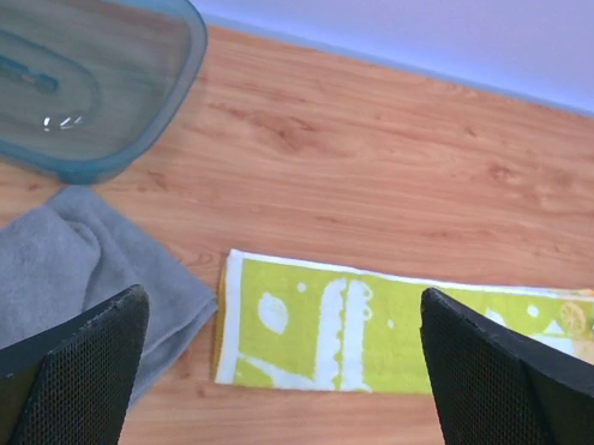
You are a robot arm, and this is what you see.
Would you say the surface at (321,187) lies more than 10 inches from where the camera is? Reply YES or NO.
YES
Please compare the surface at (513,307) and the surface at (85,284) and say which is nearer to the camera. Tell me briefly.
The surface at (85,284).
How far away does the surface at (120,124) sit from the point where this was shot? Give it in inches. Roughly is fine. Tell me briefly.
Roughly 19 inches.
